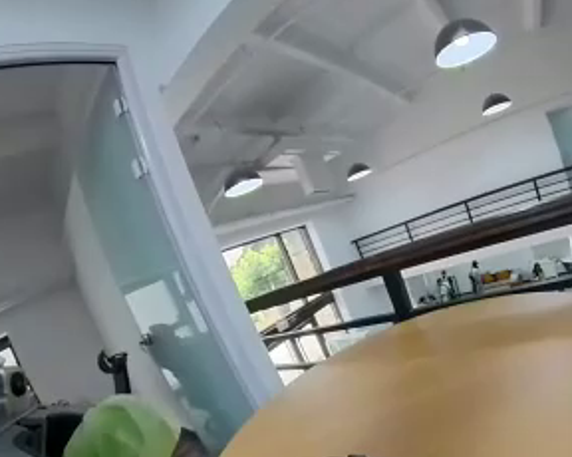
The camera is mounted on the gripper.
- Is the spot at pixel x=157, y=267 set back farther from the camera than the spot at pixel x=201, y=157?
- No.
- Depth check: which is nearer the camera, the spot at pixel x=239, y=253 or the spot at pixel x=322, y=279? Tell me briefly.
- the spot at pixel x=322, y=279
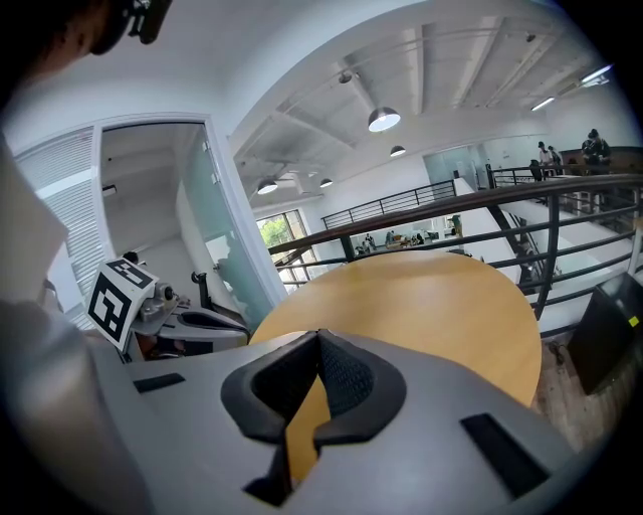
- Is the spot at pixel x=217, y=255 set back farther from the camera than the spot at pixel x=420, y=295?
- Yes.
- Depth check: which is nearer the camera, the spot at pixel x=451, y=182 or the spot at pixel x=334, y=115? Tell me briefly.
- the spot at pixel x=334, y=115
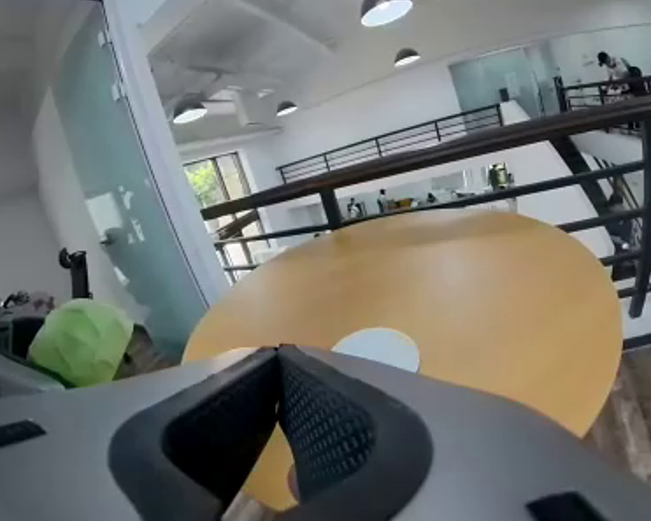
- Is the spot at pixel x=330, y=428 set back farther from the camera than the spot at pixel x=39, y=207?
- No.
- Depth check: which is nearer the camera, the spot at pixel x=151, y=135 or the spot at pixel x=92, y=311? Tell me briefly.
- the spot at pixel x=92, y=311
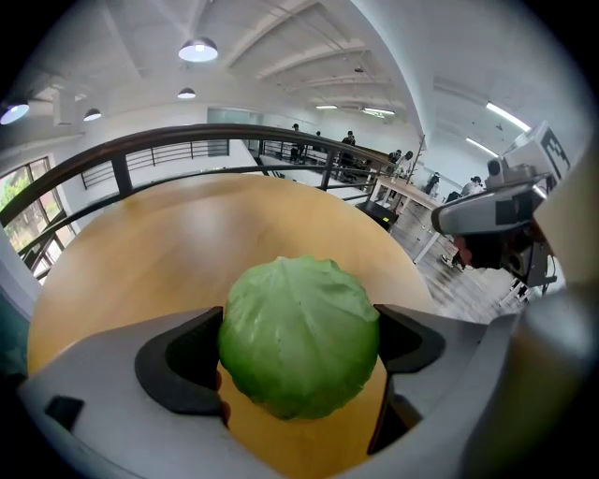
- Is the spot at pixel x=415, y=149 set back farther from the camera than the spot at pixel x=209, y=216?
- Yes.
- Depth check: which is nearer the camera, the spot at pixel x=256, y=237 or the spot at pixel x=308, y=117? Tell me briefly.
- the spot at pixel x=256, y=237
